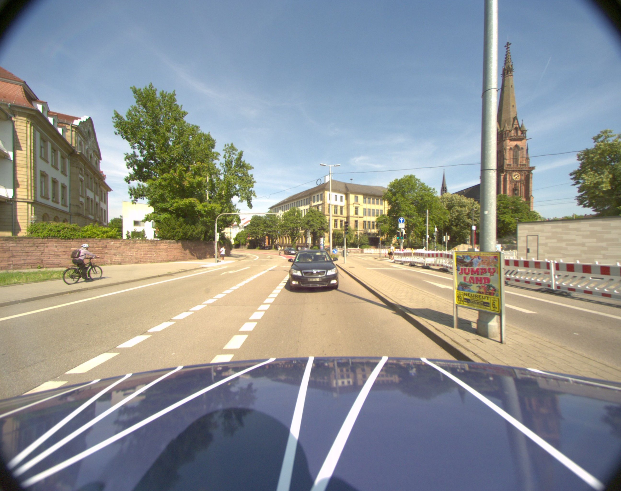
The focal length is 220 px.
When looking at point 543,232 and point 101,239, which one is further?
point 101,239

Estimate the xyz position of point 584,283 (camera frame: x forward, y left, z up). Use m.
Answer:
(10.38, -13.01, -1.66)

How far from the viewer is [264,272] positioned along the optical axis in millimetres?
14370

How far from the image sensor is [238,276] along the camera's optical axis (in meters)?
13.0

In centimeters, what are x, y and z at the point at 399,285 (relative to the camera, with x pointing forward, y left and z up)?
(822, -332, -141)

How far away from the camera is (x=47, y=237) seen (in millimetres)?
15384

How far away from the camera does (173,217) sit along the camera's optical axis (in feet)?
78.1

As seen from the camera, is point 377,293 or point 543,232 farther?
point 543,232

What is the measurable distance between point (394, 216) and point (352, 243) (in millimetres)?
13478

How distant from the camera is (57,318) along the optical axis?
5663 mm

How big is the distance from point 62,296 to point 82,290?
0.89 metres

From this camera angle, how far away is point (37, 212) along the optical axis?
904 inches

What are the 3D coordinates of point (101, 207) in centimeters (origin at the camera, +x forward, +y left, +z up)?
(4782, 4599, 889)

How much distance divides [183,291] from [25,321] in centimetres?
390

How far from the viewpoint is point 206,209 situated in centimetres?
2389

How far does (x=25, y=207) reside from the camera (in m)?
22.1

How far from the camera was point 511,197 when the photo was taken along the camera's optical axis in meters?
72.3

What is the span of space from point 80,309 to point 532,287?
15.1 metres

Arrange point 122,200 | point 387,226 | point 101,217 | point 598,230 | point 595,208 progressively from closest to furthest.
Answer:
point 598,230 → point 595,208 → point 101,217 → point 387,226 → point 122,200

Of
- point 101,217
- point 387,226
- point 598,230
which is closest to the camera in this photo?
point 598,230

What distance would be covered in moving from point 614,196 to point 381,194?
163ft

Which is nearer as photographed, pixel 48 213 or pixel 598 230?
pixel 598 230

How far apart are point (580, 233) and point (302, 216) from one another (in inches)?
2605
